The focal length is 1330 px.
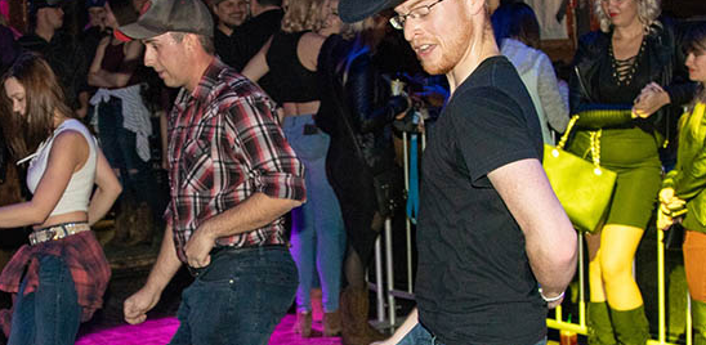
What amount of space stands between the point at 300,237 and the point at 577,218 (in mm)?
3173

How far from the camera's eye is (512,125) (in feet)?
9.07

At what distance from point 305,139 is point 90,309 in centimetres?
271

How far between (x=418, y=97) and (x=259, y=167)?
12.6ft

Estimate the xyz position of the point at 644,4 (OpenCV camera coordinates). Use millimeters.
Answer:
(1304, -751, 6095)

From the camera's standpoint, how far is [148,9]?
4257mm

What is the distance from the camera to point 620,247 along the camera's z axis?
243 inches

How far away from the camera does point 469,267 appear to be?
291cm

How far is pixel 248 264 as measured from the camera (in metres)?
4.10

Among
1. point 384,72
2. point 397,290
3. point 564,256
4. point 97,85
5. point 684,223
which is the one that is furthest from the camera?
point 97,85

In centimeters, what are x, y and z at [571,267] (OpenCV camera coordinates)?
(45, 20, 277)

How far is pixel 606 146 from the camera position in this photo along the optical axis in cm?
619

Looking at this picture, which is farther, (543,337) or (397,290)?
(397,290)

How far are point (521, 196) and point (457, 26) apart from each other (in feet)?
1.47

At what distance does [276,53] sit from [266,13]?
769 millimetres

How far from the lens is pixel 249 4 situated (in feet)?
33.5

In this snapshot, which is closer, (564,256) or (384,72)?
(564,256)

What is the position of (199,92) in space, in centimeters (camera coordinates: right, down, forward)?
(-49, -26, 424)

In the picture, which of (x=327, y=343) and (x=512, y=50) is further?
(x=327, y=343)

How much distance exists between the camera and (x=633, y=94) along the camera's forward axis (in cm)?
613

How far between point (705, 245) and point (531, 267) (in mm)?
3212

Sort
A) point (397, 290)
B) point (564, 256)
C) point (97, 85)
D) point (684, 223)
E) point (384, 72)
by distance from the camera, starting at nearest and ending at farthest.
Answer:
point (564, 256) < point (684, 223) < point (384, 72) < point (397, 290) < point (97, 85)

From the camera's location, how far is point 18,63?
16.4 feet
